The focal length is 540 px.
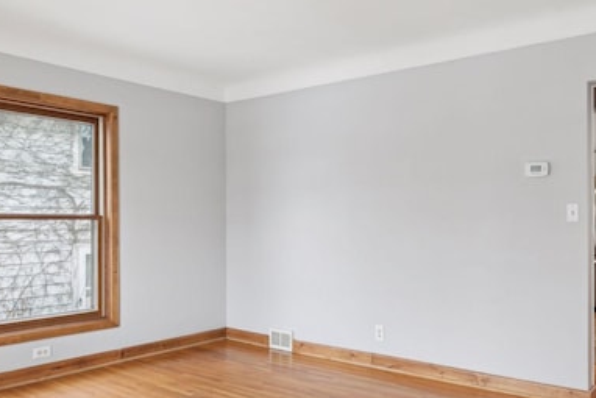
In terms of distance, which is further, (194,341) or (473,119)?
(194,341)

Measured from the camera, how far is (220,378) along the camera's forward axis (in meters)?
4.39

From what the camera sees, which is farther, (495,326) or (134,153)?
(134,153)

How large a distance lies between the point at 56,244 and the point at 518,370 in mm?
3911

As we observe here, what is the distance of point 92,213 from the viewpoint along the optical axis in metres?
5.08

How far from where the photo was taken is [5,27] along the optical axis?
4314 mm

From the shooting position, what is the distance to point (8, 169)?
459cm

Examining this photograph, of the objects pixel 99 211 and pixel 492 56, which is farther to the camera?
pixel 99 211

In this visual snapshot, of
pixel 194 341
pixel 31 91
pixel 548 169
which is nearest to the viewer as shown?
pixel 548 169

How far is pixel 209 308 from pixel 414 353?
2.38 m

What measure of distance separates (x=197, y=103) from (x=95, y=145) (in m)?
1.14

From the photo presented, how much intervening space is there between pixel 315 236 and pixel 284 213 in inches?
18.0

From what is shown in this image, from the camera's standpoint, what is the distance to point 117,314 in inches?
198

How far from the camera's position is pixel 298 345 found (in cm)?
520

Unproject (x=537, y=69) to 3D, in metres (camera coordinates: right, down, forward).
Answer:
(1.72, -0.93, 3.80)

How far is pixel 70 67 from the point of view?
15.8 ft

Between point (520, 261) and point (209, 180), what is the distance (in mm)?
3322

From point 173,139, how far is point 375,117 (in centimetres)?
206

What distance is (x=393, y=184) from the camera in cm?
457

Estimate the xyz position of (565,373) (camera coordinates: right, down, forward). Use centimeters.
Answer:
(186, 121, 353)

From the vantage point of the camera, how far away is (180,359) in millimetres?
5060

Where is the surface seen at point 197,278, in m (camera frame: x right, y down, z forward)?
(-1.02, 0.83, 5.69)

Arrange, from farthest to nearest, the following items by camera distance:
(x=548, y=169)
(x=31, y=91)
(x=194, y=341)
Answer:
(x=194, y=341) > (x=31, y=91) > (x=548, y=169)
